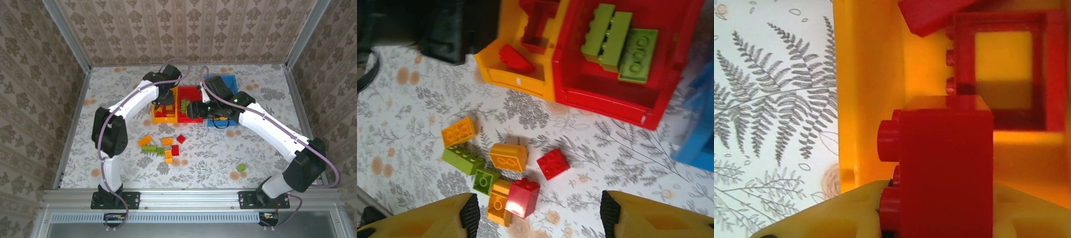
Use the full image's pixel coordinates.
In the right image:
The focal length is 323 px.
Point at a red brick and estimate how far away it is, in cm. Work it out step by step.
Pixel: (940, 178)
Edge pixels: (899, 186), (992, 186)
Apparent size = 992 − 899 = 93 px
Real size ≈ 1.8 cm
Distance from the camera = focal length × real size ÷ apparent size = 323 × 1.8 ÷ 93 = 6.3 cm
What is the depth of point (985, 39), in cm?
20.0
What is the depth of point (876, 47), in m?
0.160
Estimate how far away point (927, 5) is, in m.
0.173
